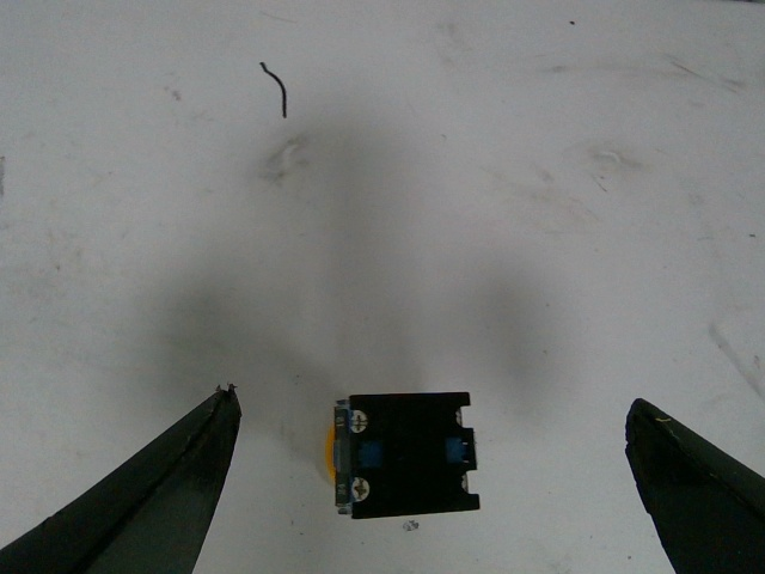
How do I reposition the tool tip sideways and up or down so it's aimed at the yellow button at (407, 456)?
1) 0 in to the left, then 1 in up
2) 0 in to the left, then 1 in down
2)
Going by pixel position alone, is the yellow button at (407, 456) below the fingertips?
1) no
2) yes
2)
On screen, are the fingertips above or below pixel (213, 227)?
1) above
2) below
2)
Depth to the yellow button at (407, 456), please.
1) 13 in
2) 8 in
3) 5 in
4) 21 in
3)
